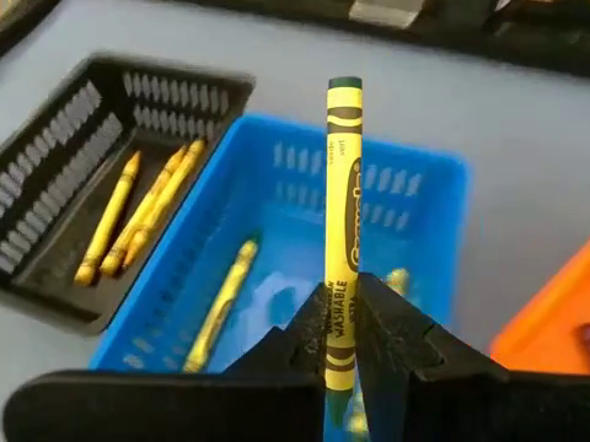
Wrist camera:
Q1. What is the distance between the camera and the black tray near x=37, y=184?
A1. approx. 22.3 centimeters

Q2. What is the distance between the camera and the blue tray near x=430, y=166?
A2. approx. 18.3 centimeters

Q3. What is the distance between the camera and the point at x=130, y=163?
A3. approx. 25.4 centimeters

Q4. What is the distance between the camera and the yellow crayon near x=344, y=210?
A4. approx. 9.9 centimeters

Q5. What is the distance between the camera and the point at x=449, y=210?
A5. approx. 17.1 centimeters

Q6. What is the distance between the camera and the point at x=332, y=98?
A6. approx. 9.9 centimeters

